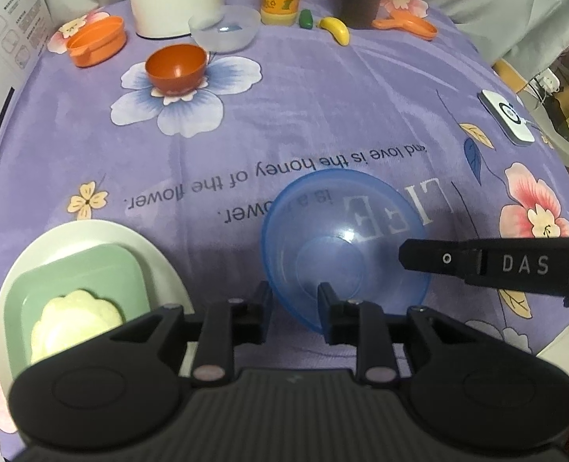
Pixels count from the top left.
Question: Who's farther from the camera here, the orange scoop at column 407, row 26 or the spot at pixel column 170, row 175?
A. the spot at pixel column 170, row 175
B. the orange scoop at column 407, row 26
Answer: B.

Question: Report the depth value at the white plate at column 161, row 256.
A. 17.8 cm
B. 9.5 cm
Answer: A.

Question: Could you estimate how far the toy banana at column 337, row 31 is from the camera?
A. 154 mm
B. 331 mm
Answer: B.

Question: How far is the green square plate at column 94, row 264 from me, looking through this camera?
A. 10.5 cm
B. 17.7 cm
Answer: B.

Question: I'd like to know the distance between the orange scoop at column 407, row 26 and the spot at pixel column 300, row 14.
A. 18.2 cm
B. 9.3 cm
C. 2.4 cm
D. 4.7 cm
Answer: A.

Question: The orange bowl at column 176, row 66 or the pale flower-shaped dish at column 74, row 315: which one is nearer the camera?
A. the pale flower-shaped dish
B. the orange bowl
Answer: A.

